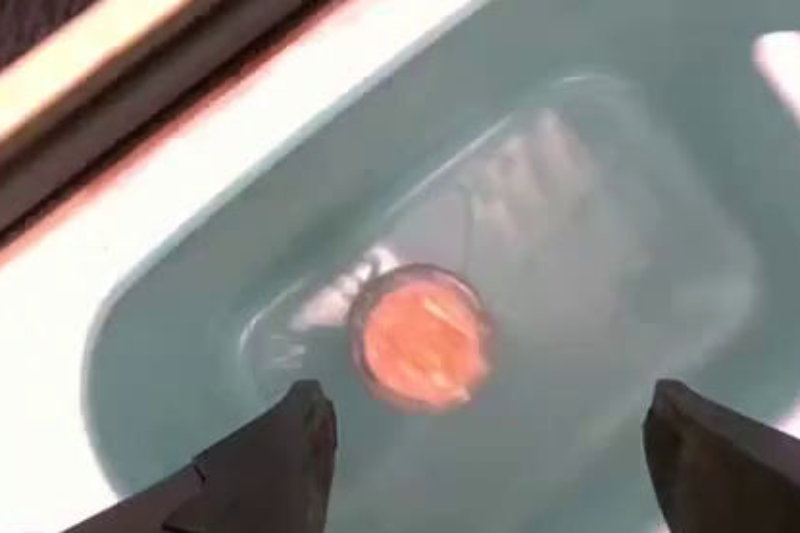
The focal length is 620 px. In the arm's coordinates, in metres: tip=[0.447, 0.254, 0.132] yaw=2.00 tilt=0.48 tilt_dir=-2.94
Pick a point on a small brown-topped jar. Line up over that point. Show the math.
Small brown-topped jar: pixel (425, 337)
Where the gripper would land: (453, 404)
Offset right in the image ~ -0.007 m
Offset up in the image ~ 0.016 m
Image right, in the arm's axes = (cos(yaw), sin(yaw)) = (cos(2.00), sin(2.00)) = (-0.416, 0.909)
Image up, in the arm's axes = (-sin(yaw), cos(yaw)) = (-0.909, -0.416)
Move = offset right * image right + offset up * image up = -0.007 * (-0.416, 0.909) + 0.016 * (-0.909, -0.416) = (-0.012, -0.013) m
New position = tip + move = (0.447, 0.254) + (-0.012, -0.013) = (0.435, 0.241) m
Length of the move = sqrt((-0.012)**2 + (-0.013)**2) = 0.018 m
Lined up before the move (within 0.02 m)? 0.018 < 0.02, so yes
